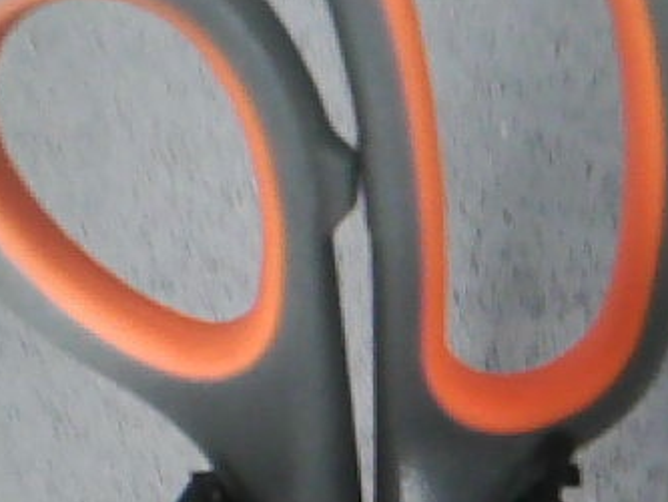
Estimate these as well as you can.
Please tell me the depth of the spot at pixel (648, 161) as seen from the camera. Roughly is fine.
11 cm
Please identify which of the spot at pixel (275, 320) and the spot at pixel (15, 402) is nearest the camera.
the spot at pixel (275, 320)
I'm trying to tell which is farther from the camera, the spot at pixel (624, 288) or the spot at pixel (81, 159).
the spot at pixel (81, 159)
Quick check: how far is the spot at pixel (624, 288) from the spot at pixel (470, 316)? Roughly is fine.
24 cm
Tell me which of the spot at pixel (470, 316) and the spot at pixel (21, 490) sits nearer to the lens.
the spot at pixel (470, 316)
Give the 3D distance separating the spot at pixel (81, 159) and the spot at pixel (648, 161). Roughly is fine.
37 cm
